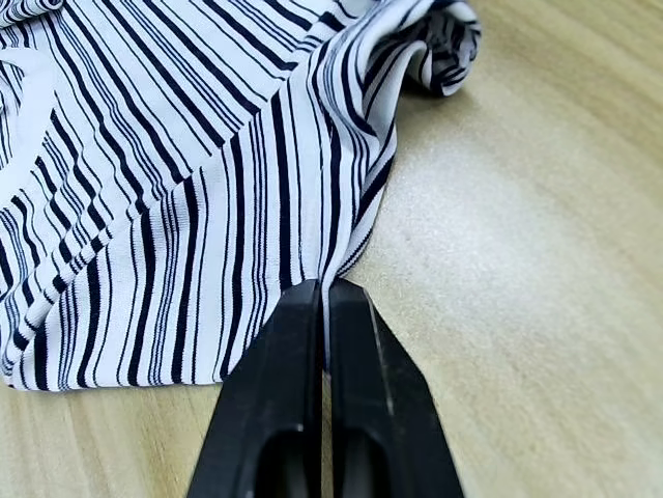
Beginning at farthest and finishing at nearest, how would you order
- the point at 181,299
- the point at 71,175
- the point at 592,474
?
the point at 71,175 > the point at 181,299 > the point at 592,474

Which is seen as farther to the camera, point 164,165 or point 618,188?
point 164,165

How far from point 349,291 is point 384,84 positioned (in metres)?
0.062

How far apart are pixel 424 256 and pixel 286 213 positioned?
4.8 cm

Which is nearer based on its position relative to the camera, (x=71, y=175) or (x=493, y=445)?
(x=493, y=445)

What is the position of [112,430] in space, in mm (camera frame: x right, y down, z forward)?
(-86, 65, 124)

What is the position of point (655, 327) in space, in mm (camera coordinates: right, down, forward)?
(78, 15, 74)

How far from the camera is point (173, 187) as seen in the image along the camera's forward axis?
0.132 m

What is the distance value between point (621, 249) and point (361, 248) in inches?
2.67

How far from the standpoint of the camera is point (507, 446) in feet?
0.259

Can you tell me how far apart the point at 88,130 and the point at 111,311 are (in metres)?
0.100

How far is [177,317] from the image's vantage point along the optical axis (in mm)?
114

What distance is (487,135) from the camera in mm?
100

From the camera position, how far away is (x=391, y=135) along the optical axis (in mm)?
99

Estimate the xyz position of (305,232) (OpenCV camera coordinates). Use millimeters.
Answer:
(-8, -11, 103)

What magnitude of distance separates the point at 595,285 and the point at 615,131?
0.046 m

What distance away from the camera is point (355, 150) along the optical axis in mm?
100

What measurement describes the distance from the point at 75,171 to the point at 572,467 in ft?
0.728

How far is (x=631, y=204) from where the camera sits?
3.26 inches

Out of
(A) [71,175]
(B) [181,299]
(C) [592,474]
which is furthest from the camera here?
(A) [71,175]

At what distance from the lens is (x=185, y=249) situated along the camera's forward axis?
0.391 feet

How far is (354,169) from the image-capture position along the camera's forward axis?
98mm

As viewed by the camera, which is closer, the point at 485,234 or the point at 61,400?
the point at 485,234
